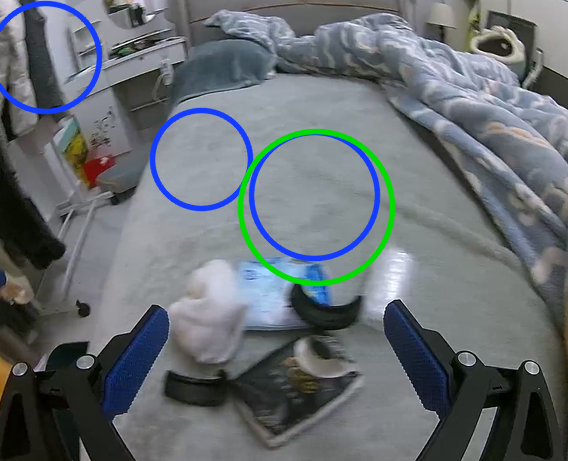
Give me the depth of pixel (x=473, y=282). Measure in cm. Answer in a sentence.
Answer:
I'd estimate 19.9cm.
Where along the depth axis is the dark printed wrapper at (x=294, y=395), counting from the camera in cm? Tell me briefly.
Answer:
Around 14.1cm.
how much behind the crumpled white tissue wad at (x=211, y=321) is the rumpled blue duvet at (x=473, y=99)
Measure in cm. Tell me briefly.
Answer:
18.3cm.
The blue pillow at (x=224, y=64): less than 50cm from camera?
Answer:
nope
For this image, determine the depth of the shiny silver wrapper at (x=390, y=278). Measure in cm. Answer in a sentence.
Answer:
Its depth is about 18.3cm.
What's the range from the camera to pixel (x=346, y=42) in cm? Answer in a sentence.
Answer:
It's about 68.3cm away.
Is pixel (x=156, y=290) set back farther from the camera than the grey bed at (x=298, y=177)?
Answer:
nope
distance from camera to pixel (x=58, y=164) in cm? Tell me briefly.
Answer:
94.3cm.
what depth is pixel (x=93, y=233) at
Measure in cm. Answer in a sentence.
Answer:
The depth is 99.6cm.
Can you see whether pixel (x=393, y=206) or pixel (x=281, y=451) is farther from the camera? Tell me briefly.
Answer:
Probably pixel (x=393, y=206).
